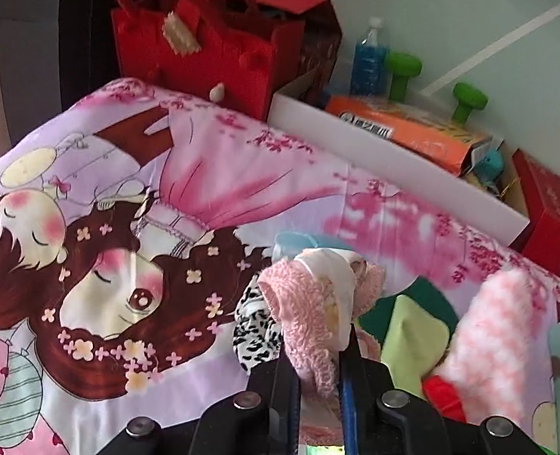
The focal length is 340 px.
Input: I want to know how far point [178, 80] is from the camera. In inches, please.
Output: 19.6 in.
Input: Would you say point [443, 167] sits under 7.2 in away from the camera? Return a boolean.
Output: False
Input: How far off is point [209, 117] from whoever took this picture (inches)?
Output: 17.4 in.
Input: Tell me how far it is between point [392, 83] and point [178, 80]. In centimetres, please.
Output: 40.6 cm.
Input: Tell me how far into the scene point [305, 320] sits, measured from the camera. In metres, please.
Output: 0.093 m.
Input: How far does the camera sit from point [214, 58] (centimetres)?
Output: 44.2 cm.
